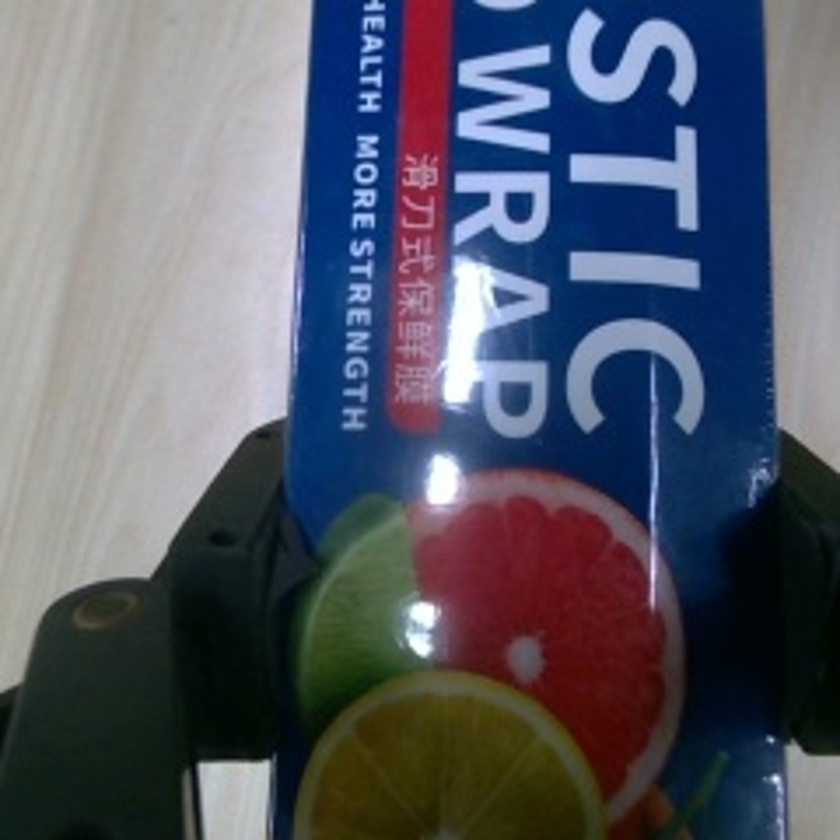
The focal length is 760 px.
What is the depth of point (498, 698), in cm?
7.4
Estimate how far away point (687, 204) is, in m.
0.082
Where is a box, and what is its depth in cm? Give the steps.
Location: (533, 428)
Edges: (292, 418), (771, 418)
Size in pixels = 771 - 292 = 479 px
Real size ~ 5.1 cm
Distance from the camera = focal length * real size / size in pixels = 760 * 5.1 / 479 = 8.1 cm
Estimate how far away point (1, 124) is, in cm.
21.3
